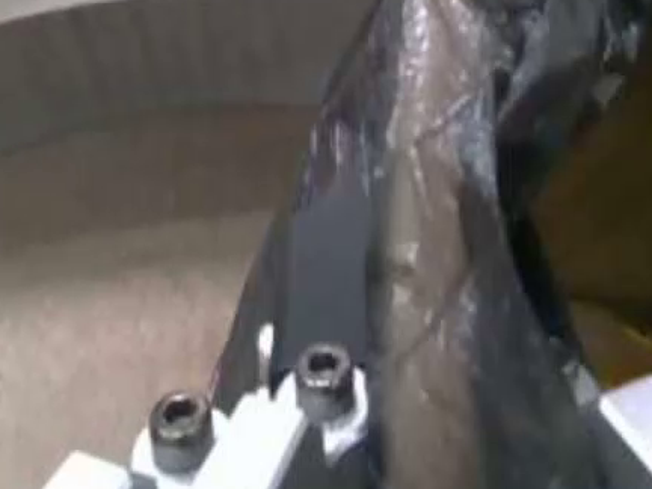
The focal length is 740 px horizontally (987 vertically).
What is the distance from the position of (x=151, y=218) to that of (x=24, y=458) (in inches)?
8.08

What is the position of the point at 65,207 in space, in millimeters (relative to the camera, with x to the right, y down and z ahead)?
(-271, -30, 771)

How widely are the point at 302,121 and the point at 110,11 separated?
20.9 centimetres

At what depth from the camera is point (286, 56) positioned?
718 mm

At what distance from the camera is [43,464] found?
0.637m

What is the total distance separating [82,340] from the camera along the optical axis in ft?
2.256

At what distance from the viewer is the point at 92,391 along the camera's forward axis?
661mm

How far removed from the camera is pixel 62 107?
0.787 meters

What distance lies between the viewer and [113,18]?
0.706m

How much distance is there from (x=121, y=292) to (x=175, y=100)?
0.166m

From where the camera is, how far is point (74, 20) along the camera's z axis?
0.709m

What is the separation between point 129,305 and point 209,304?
3.06 inches

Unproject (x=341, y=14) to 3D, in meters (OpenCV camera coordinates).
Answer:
(0.014, -0.158, 0.661)

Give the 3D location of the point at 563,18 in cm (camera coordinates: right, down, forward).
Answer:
(4.3, -3.0, 13.0)

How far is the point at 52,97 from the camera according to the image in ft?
2.547

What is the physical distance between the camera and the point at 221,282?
0.695m

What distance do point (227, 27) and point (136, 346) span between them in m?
0.236
